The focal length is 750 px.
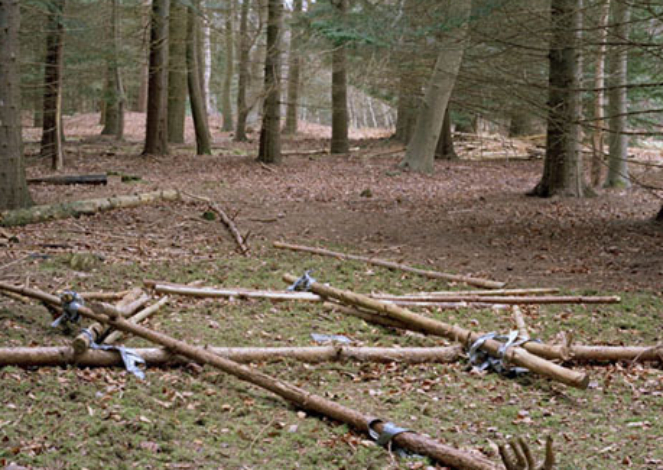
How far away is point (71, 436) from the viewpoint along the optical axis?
484 cm

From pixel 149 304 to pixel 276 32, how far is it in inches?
547

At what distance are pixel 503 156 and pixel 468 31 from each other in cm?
1333

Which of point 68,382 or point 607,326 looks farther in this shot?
point 607,326

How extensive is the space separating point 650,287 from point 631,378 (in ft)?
9.90

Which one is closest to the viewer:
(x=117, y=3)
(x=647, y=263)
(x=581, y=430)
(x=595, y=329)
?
(x=581, y=430)

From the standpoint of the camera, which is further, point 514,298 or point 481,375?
point 514,298

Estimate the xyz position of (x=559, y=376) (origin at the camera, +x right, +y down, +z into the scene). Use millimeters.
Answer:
(1810, 1124, 6000)

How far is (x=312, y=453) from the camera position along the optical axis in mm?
4961

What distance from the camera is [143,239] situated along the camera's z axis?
10732mm

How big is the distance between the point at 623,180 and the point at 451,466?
13.9 metres

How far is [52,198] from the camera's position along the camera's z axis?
1344 cm

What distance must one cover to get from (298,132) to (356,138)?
11.2 ft

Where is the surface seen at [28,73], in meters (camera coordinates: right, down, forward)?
(-8.80, -4.69, 21.68)

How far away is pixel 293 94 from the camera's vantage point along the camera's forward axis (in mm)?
31015

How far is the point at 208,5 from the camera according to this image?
25.8 metres

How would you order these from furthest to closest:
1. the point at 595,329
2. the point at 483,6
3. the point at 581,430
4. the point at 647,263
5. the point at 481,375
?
1. the point at 483,6
2. the point at 647,263
3. the point at 595,329
4. the point at 481,375
5. the point at 581,430

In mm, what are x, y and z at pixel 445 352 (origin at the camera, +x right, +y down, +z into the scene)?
(1018, 1046, 6733)

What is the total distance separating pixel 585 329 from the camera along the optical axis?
25.2ft

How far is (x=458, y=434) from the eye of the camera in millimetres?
5371

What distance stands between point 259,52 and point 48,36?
38.5 ft

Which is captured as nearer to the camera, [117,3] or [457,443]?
[457,443]

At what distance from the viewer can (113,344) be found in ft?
20.7
